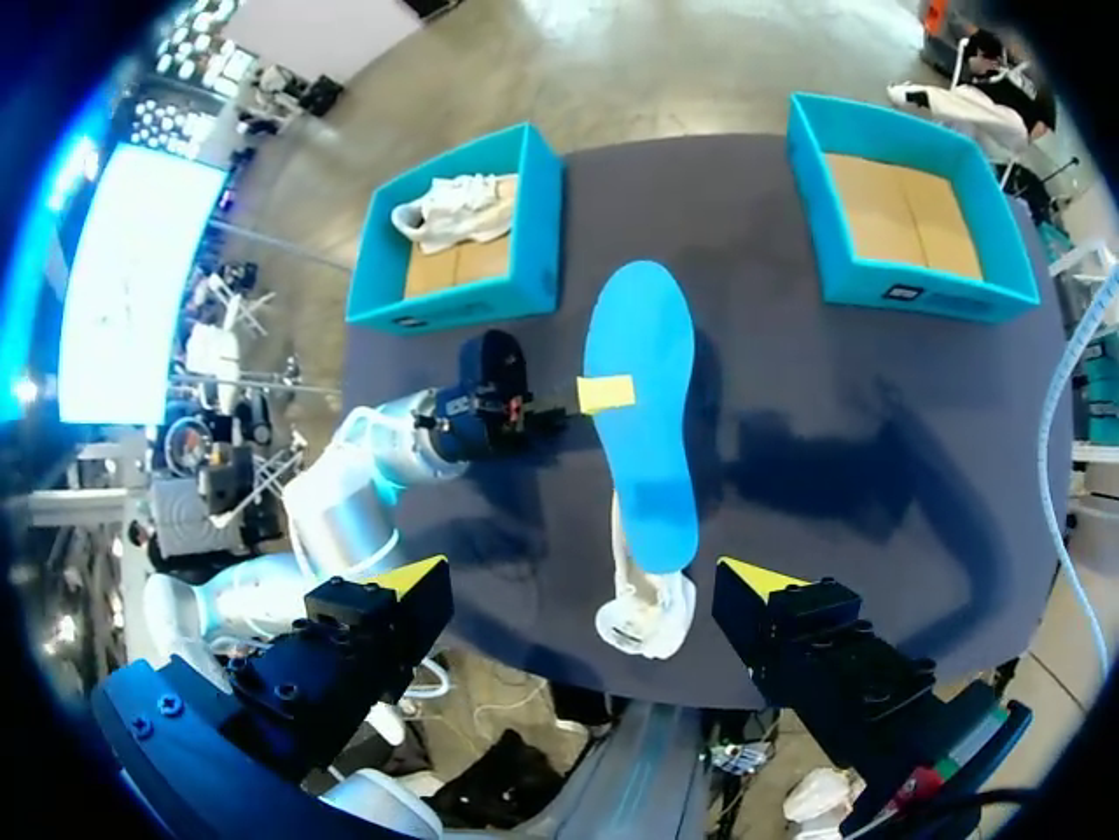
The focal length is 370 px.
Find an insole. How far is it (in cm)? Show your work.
Location: (639, 333)
Opposite edges: (594, 418), (683, 416)
Size in pixels = sqrt((683 - 594)**2 + (418 - 416)**2) = 89 px
True size ~ 6.7 cm
Distance from the camera = focal length * true size / size in pixels = 370 * 6.7 / 89 = 27.9 cm
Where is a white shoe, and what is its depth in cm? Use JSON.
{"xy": [464, 209], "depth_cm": 52.0}
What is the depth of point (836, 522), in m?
0.414
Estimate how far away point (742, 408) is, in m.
0.466
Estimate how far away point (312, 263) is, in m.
2.163
